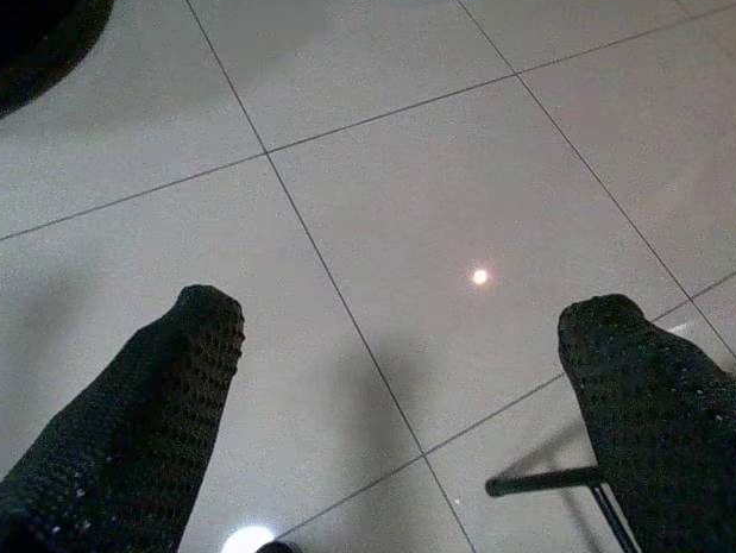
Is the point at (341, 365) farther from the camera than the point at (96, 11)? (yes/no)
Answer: No
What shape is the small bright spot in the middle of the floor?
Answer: Round
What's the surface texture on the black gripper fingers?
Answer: Rows of small raised bumps
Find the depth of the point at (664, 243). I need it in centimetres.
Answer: That's 85.5 centimeters.
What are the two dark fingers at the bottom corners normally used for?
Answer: They're gripper fingers, used for grasping and holding objects.
